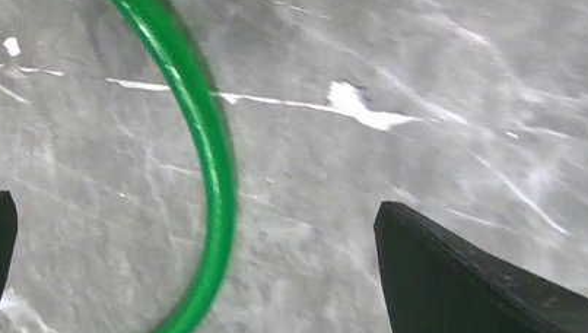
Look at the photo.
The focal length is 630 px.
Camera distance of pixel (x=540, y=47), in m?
Estimated at 0.231m.
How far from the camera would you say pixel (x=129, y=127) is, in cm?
The depth is 24.1cm.
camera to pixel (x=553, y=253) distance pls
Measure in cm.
27.0cm or so.
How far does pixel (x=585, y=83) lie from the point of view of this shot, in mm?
238mm or so.
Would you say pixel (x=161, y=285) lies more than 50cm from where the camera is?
No
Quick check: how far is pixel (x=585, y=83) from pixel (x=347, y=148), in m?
Approximately 0.087m.
